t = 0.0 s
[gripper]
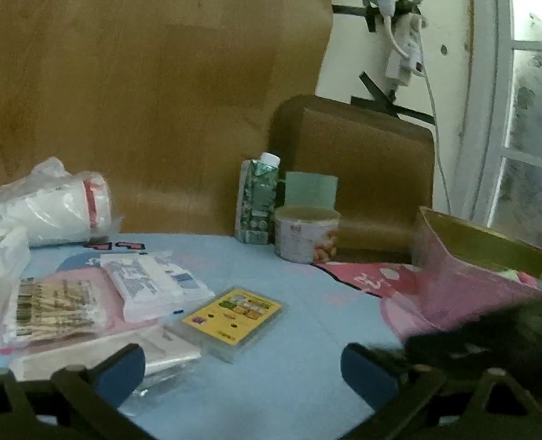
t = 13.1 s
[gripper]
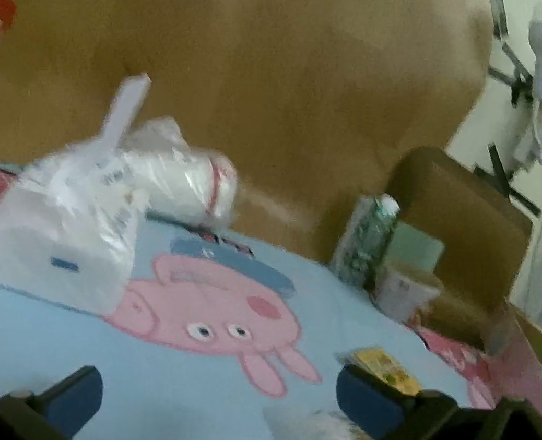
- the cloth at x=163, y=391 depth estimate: 17.6cm.
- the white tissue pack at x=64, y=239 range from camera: 18.6cm.
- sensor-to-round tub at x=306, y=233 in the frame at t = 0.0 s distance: 41.1cm.
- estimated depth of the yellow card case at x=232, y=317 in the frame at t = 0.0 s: 24.4cm.
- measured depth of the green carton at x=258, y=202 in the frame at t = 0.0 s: 48.2cm.
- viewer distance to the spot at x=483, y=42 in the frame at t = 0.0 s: 63.0cm.
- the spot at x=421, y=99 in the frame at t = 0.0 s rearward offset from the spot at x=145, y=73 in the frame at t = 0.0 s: 20.1cm.
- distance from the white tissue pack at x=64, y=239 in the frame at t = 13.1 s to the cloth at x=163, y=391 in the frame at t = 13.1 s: 9.6cm.
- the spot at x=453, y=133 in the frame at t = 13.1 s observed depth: 56.9cm.
